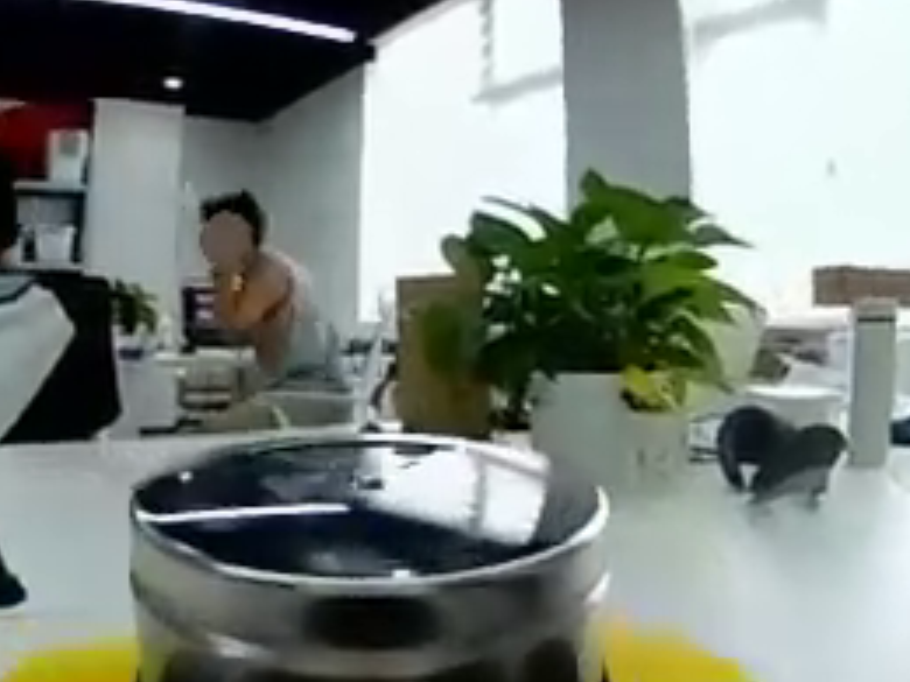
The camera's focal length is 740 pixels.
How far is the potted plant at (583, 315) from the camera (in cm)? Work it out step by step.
Actual span ≈ 29.3 cm
Endpoints: (532, 419), (644, 194)
Span in the image = √((644 − 532)² + (419 − 194)²) = 251 px
Distance = focal length × actual span ÷ span in the image = 740 × 29.3 ÷ 251 = 86.4 cm
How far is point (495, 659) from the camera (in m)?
0.064
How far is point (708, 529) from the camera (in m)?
0.609
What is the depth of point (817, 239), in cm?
205.4
